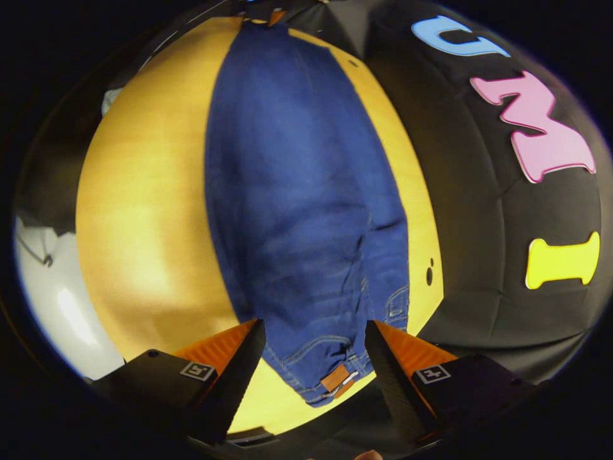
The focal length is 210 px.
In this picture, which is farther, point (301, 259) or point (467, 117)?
point (467, 117)

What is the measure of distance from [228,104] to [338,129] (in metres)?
0.18

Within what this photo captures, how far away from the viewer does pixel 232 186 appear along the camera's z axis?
0.18 meters

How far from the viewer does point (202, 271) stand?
14.7 cm

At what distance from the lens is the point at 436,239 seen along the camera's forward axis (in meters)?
0.52

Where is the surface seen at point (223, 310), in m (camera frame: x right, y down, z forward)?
(-0.070, 0.075, 0.149)

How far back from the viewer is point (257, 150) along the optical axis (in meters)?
0.20

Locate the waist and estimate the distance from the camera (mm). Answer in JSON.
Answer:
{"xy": [331, 377], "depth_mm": 179}

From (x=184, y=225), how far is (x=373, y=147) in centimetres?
35.8

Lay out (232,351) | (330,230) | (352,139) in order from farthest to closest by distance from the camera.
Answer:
1. (352,139)
2. (330,230)
3. (232,351)

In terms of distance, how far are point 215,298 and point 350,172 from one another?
0.25 meters

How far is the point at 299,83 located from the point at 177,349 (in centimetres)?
44.2

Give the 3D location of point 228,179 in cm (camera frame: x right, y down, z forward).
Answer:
(-7.3, -5.3, 17.5)

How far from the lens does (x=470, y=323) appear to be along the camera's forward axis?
0.44 m

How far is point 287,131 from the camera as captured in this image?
23.1cm

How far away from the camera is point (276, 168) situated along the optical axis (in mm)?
210

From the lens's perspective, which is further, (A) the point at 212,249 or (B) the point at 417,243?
(B) the point at 417,243

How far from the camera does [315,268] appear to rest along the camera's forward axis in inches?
8.17
